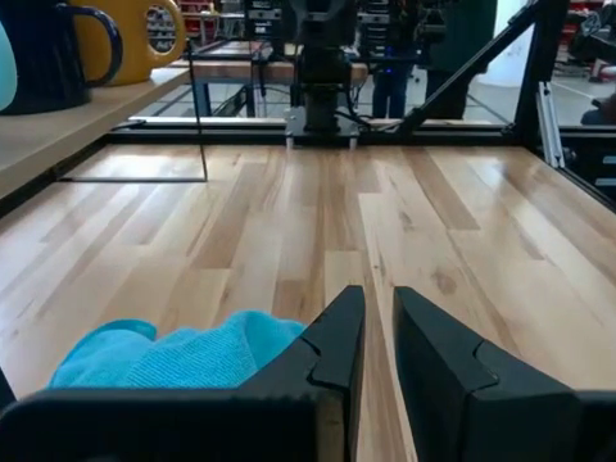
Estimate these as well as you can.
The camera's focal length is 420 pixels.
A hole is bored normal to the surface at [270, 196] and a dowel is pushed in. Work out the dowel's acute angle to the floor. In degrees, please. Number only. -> 90
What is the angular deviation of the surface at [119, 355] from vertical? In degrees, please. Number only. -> 68
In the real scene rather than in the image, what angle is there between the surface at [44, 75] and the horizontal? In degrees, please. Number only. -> 90
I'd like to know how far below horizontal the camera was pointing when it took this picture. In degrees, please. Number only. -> 29
